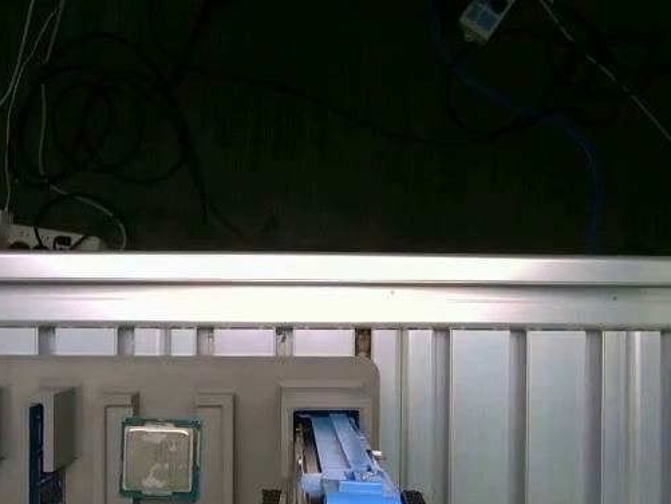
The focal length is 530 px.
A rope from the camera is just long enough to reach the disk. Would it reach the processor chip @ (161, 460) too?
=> no
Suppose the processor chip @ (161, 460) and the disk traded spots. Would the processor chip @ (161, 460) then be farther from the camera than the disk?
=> no
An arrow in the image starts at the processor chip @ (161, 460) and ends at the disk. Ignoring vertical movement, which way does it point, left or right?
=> right
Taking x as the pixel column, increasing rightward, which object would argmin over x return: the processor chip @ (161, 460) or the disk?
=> the processor chip
